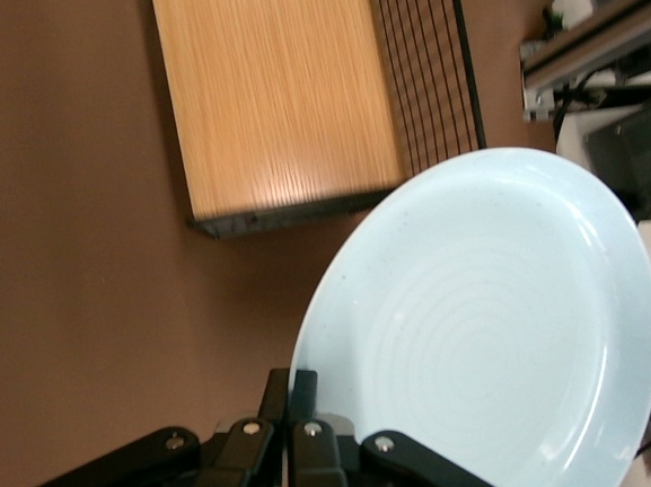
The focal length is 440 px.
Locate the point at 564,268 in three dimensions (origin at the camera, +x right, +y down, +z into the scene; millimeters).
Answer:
(100, 11, 182)

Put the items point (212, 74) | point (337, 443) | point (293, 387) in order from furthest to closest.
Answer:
point (212, 74) → point (293, 387) → point (337, 443)

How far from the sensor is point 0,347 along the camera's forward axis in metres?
0.39

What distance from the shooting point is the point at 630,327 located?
0.626ft

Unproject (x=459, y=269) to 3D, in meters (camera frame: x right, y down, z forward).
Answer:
(0.052, 0.010, 0.170)

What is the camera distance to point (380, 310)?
164 millimetres

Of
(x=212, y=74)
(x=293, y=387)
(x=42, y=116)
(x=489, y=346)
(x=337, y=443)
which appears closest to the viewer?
(x=337, y=443)

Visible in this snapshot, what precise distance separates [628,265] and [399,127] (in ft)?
0.58

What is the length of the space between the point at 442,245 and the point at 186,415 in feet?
1.18

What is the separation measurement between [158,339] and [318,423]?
0.34 meters

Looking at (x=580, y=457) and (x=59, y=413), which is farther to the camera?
(x=59, y=413)

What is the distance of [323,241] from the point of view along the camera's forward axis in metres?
0.46

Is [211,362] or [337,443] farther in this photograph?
[211,362]

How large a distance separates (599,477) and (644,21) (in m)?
0.34

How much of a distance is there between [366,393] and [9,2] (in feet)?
1.56

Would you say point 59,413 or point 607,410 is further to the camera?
point 59,413

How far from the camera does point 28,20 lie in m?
0.40

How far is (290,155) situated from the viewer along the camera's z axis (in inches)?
11.69

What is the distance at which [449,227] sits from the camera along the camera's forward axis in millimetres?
164

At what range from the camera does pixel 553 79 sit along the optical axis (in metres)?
0.46

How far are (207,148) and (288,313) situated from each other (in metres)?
0.22

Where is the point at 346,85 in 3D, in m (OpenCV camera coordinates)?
(0.015, -0.112, 0.306)

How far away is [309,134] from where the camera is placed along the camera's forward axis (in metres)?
0.30
